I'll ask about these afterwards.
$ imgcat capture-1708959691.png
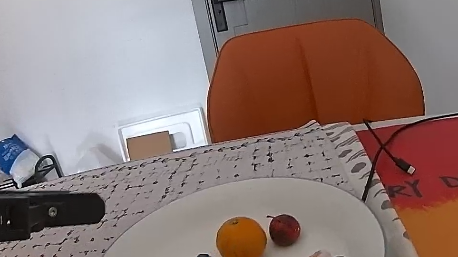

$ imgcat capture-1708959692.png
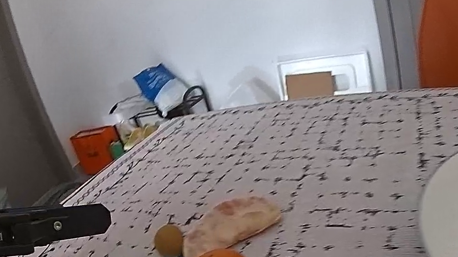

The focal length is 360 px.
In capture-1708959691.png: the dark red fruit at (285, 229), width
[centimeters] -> 2.5 cm.
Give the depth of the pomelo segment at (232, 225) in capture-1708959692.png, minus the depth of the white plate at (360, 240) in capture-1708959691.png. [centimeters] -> 5.0 cm.
